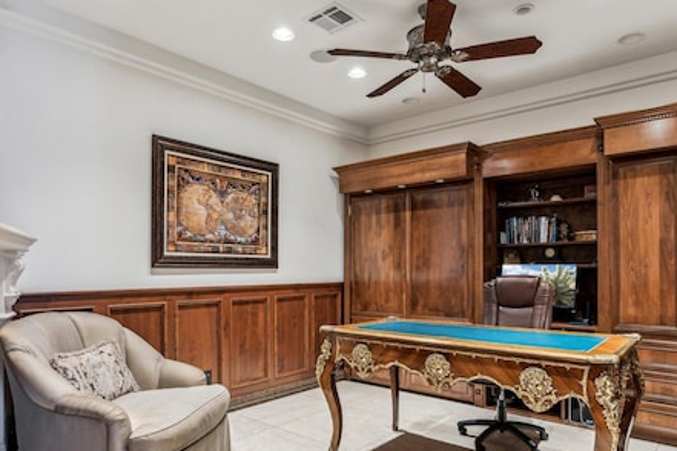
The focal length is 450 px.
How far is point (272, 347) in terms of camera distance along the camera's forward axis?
4345mm

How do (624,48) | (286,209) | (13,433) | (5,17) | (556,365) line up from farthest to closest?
(286,209) → (624,48) → (5,17) → (13,433) → (556,365)

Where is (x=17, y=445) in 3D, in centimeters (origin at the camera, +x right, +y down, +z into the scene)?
(-173, 120, 237)

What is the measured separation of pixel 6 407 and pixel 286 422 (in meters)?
1.88

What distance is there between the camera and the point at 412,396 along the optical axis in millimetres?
4339

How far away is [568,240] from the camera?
4.07m

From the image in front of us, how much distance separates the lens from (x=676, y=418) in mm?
3075

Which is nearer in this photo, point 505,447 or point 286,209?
point 505,447

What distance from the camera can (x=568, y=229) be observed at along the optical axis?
4181mm

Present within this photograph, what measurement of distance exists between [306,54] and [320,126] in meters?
1.37

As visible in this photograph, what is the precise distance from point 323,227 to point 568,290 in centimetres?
260

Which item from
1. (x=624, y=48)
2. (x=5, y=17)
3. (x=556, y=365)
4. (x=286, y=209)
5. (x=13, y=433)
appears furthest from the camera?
(x=286, y=209)

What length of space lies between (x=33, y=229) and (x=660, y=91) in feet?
16.2

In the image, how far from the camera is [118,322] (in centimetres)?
323

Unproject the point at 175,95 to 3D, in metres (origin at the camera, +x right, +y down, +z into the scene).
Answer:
(-1.35, -1.07, 3.88)

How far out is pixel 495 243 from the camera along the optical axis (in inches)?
174

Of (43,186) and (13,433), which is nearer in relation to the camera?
(13,433)

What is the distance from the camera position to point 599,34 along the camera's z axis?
11.4ft

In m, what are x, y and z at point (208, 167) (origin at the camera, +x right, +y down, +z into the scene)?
(-1.14, -0.49, 4.00)

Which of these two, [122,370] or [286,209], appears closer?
[122,370]

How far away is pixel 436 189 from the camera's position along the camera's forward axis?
15.4 feet

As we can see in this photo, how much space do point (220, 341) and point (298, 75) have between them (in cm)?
250

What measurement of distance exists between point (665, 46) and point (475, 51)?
1969mm
